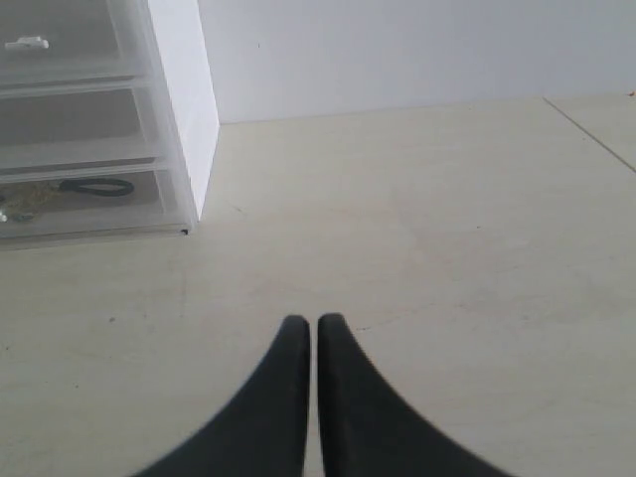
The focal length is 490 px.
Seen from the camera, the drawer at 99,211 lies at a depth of 467 mm.
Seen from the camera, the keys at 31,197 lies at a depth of 447 mm.
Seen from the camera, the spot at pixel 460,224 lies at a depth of 453 mm.
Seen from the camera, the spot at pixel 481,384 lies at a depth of 311 mm.
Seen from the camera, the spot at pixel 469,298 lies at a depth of 373 mm.
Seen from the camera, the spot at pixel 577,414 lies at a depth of 290 mm.
